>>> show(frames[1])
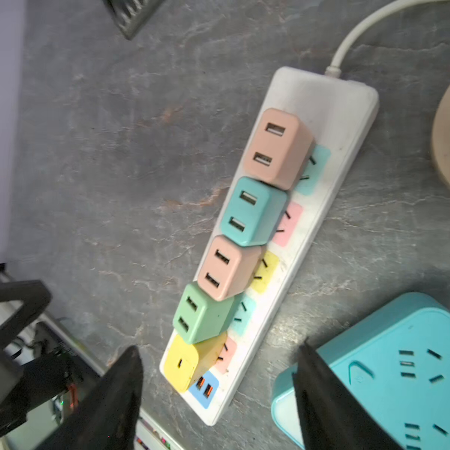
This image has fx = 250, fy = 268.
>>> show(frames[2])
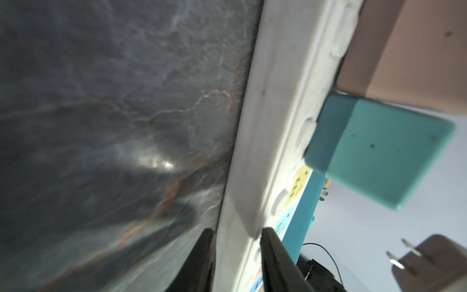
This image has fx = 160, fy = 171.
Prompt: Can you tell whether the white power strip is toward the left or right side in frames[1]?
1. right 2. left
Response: 1.

